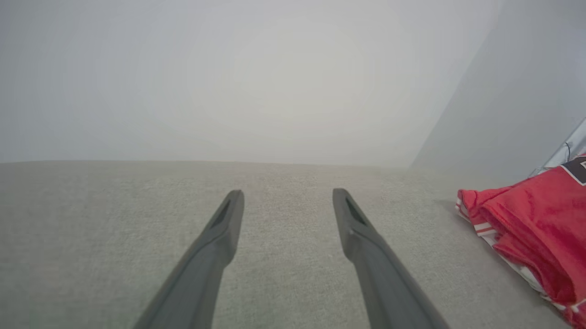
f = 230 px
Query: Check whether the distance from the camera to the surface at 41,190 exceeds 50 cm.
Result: no
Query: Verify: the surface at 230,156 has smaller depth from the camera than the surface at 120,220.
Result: no
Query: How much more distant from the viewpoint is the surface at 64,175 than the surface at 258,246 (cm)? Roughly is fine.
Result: 4 cm
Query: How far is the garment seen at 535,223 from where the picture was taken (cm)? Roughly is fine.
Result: 25 cm
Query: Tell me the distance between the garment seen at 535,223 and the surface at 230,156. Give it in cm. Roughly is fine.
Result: 53 cm
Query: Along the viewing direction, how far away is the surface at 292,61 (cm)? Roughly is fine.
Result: 46 cm
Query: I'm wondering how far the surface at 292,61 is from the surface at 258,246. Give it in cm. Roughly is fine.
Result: 37 cm
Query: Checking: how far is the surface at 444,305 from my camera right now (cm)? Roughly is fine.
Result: 19 cm
